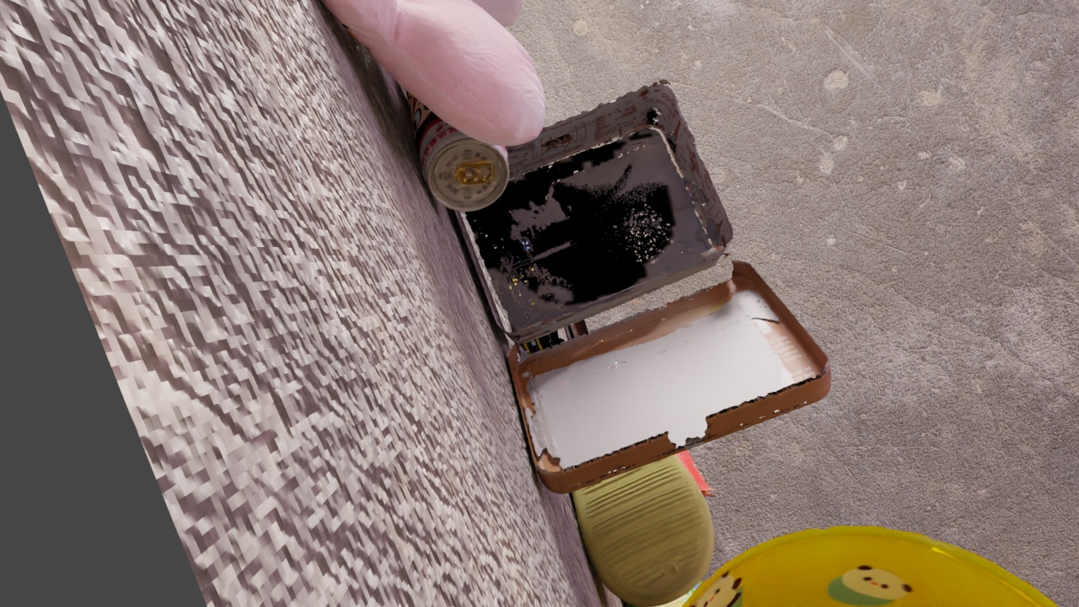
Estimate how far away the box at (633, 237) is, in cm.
52.3
